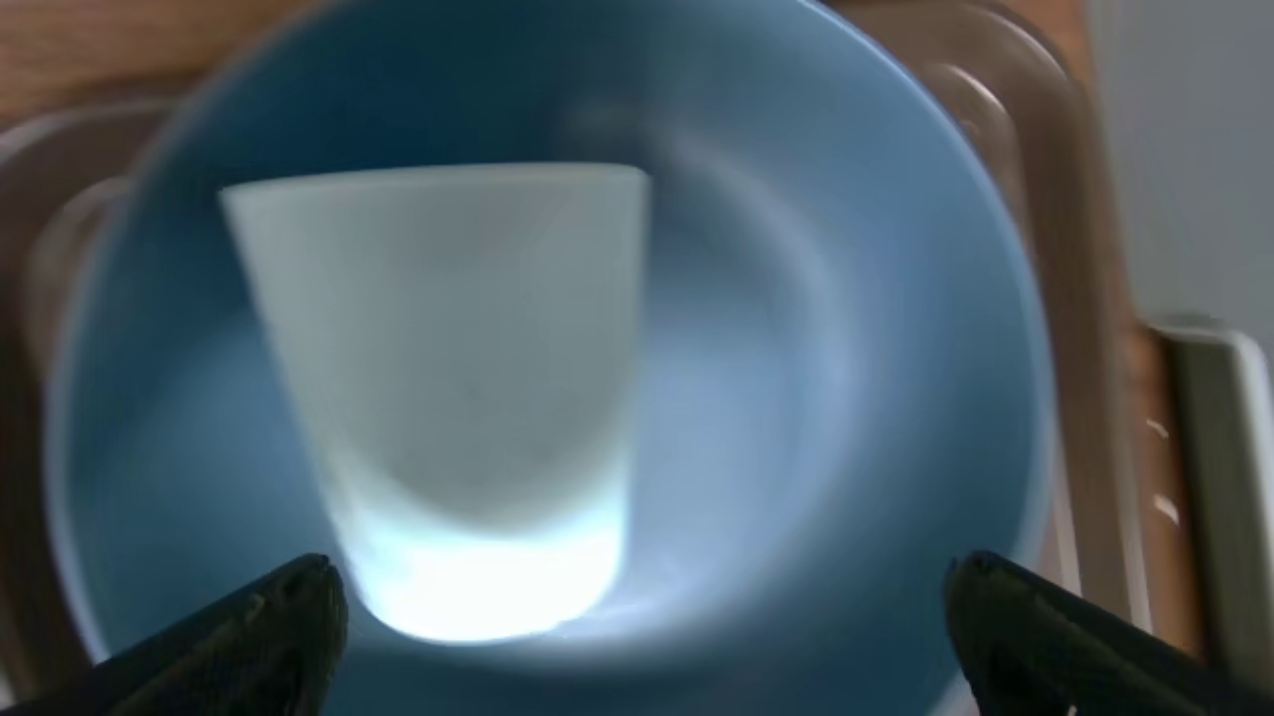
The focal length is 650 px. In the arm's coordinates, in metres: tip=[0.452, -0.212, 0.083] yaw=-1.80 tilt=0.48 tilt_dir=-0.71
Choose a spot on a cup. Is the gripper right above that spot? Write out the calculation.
Cup: pixel (444, 277)
Going straight down, the gripper lands at: (600, 529)
Error right in the image ≈ -0.027 m
Error up in the image ≈ 0.046 m
Image right, in the arm's axes = (cos(yaw), sin(yaw)) = (cos(-1.80), sin(-1.80)) = (-0.227, -0.974)
Image up, in the arm's axes = (-sin(yaw), cos(yaw)) = (0.974, -0.227)
Move = error right × image right + error up × image up = -0.027 × (-0.227, -0.974) + 0.046 × (0.974, -0.227) = (0.051, 0.016) m
Goal = tip + move = (0.452, -0.212) + (0.051, 0.016) = (0.503, -0.196) m
Length of the move = √(0.051² + 0.016²) = 0.053 m
Lined up (within 0.02 m)? 0.053 ≥ 0.02, so no
